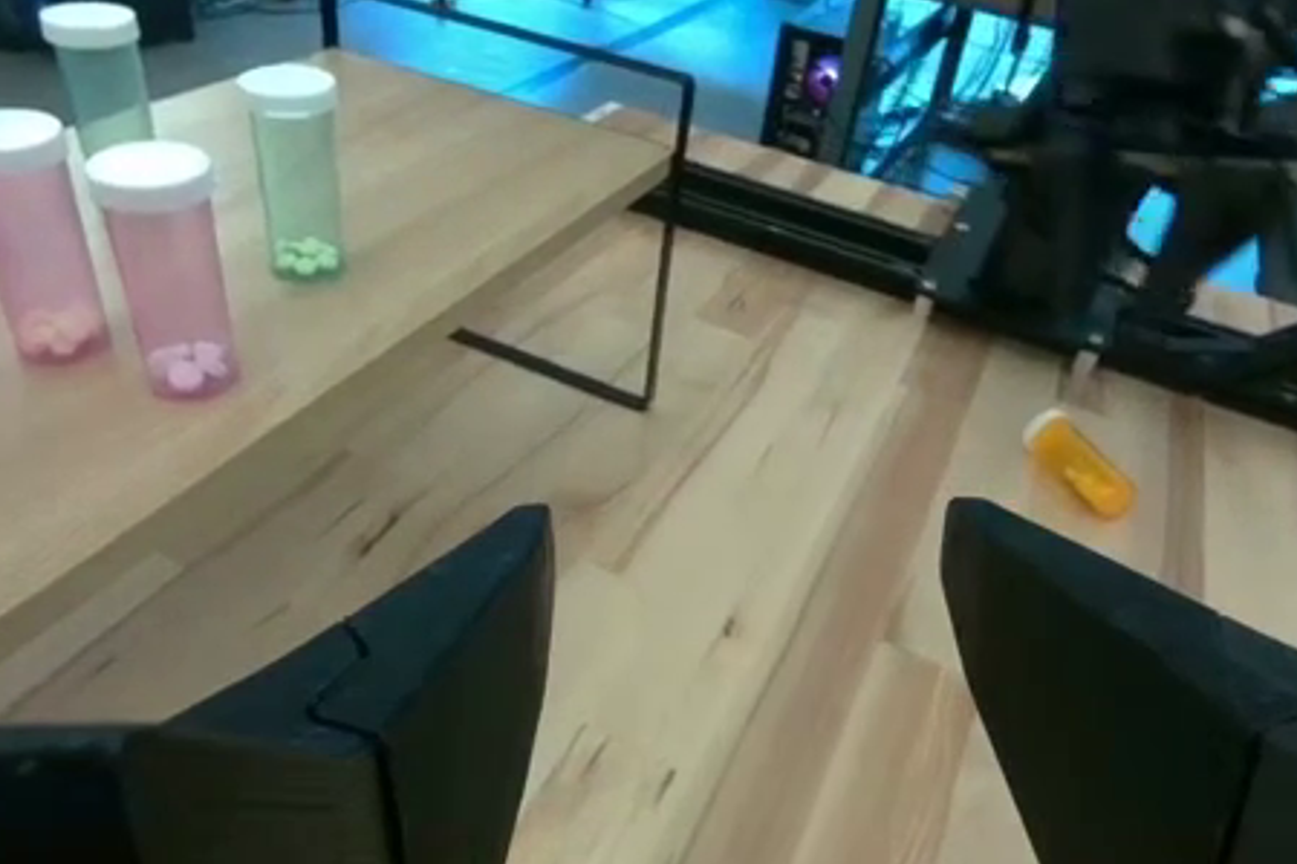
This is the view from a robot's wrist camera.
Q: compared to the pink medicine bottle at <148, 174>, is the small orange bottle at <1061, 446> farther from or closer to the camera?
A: Farther
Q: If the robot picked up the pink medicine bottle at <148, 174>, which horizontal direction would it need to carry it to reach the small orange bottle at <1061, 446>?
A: Right
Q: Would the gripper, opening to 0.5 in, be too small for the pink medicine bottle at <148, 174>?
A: Yep
